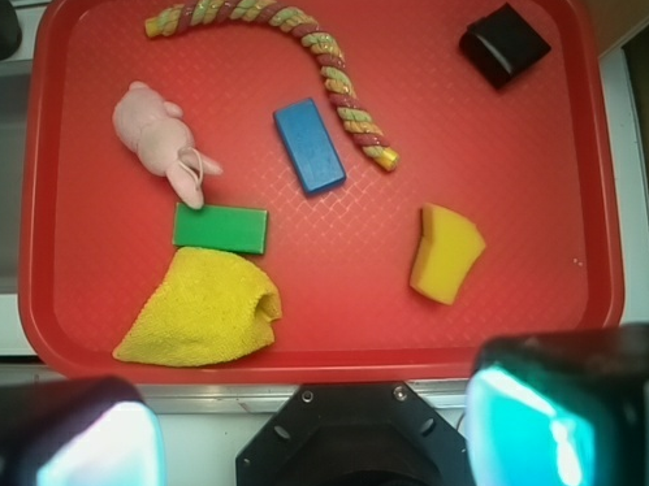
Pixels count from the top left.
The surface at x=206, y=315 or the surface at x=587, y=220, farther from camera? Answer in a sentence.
Given the surface at x=206, y=315 and the surface at x=587, y=220, the farther one from the lens is the surface at x=587, y=220.
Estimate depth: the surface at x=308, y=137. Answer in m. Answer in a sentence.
The depth of the surface at x=308, y=137 is 0.292 m.
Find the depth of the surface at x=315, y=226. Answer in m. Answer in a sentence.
The surface at x=315, y=226 sits 0.299 m from the camera.
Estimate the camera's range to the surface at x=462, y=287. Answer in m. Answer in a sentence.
Relative to the camera, the surface at x=462, y=287 sits at a depth of 0.298 m.
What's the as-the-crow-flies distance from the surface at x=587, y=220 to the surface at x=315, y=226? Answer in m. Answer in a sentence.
A string stretched from the surface at x=587, y=220 to the surface at x=315, y=226 would measure 0.195 m.
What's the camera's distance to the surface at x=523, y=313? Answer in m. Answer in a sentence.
The z-distance from the camera to the surface at x=523, y=313 is 0.297 m.
